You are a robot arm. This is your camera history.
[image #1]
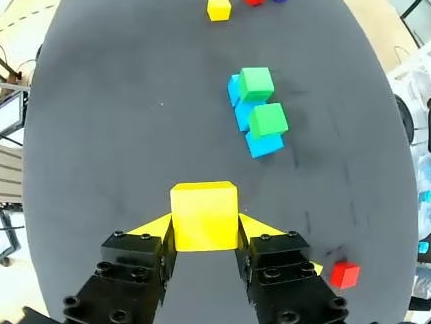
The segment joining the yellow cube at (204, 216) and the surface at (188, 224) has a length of 0.4 inches.
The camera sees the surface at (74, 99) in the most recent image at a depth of 9.2 inches.
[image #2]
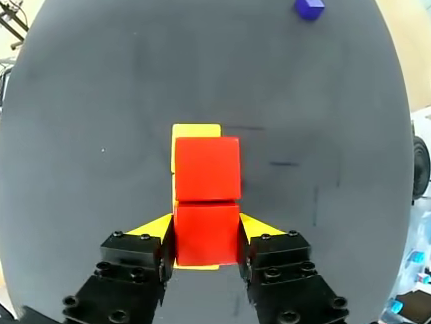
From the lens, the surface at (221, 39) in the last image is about 8.8 inches away.
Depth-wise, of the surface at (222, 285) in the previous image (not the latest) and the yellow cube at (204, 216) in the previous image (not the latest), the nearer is the yellow cube at (204, 216) in the previous image (not the latest).
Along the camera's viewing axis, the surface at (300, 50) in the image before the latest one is 11.4 inches out.
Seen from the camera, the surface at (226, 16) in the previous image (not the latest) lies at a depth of 10.7 inches.
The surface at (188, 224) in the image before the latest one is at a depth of 4.2 inches.
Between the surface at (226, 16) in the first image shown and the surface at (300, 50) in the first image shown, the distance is 5.2 inches.
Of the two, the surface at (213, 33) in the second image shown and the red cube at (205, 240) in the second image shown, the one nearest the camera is the red cube at (205, 240) in the second image shown.
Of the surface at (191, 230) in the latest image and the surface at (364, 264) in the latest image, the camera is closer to the surface at (191, 230) in the latest image.
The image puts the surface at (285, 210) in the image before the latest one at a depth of 9.6 inches.
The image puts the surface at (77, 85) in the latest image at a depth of 8.2 inches.
